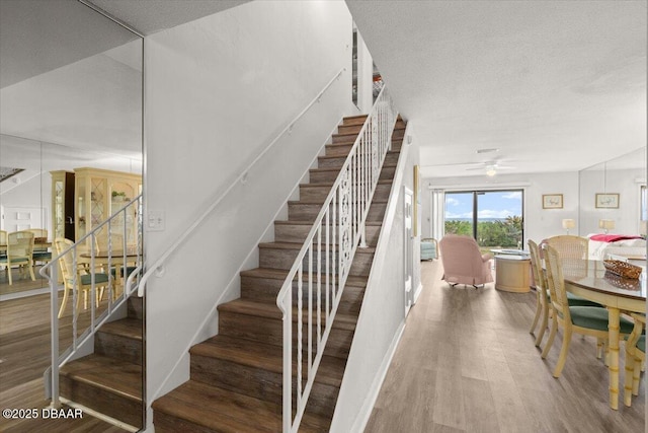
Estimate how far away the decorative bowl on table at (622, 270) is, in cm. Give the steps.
Edge pixels: (603, 262), (640, 275)
Real size ≈ 32.1 cm
Size in the image = √((640 − 603)² + (275 − 262)²) = 39 px
Focal length ≈ 310 px
Distance = focal length × real size / size in the image = 310 × 32.1 / 39 = 255.2 cm
